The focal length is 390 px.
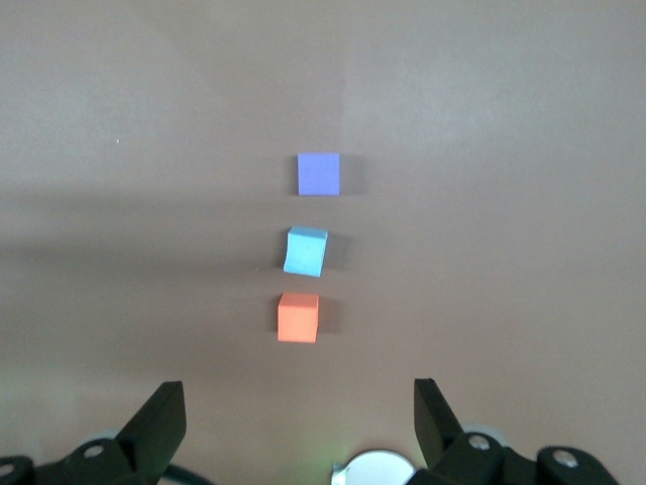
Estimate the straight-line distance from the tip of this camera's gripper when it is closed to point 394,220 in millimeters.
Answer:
501

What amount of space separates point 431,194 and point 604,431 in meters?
0.545

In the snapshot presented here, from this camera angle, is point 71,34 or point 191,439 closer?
point 71,34

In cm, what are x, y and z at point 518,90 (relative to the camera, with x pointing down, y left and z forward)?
(-22.8, -28.7, 57.6)

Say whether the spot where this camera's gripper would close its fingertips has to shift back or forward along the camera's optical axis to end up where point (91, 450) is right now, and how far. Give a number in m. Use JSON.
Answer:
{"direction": "back", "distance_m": 0.061}

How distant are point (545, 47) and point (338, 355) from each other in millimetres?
586

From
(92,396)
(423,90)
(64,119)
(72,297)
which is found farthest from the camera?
(92,396)

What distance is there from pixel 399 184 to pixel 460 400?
1.352 feet

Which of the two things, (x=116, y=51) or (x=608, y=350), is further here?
(x=608, y=350)

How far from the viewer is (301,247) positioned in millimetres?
610

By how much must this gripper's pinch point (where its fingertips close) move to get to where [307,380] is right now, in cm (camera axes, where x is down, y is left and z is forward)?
(19.3, 2.3, 56.0)

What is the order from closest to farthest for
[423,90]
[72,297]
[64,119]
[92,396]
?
[423,90] → [64,119] → [72,297] → [92,396]

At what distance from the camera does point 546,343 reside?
2.200ft

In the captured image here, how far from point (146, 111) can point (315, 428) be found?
0.640 meters

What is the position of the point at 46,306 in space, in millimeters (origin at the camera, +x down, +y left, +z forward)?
(117, 522, 725)

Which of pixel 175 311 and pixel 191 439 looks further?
pixel 191 439

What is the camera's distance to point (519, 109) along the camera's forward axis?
58.3 cm

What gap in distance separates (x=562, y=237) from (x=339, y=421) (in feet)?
1.675

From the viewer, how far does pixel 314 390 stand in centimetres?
72.8

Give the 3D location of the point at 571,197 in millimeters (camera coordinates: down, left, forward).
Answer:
(-73, -387, 608)

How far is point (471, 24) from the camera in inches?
22.00

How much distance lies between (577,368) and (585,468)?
0.718 meters

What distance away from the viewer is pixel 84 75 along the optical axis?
0.617m

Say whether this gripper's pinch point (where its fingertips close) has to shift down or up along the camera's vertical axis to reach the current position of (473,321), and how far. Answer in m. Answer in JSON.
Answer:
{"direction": "down", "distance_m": 0.074}

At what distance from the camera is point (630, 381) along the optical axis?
26.63 inches

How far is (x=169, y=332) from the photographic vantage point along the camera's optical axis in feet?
2.364

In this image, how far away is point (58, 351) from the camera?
74.8cm
